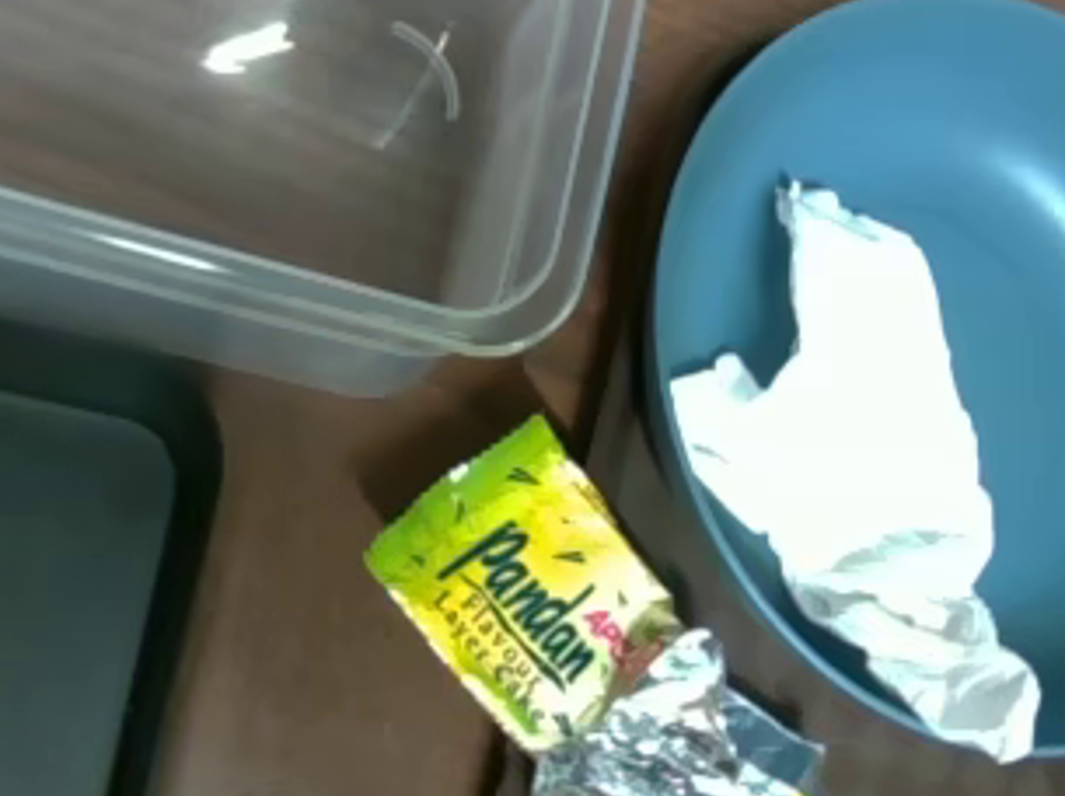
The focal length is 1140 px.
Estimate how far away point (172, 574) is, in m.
0.273
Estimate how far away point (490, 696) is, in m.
0.267
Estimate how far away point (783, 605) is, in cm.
29.7
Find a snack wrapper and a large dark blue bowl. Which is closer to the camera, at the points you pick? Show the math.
Snack wrapper: at (508, 567), depth ≈ 27.1 cm
Large dark blue bowl: at (941, 102), depth ≈ 33.3 cm
Compare the depths: 27.1 < 33.3
Answer: snack wrapper
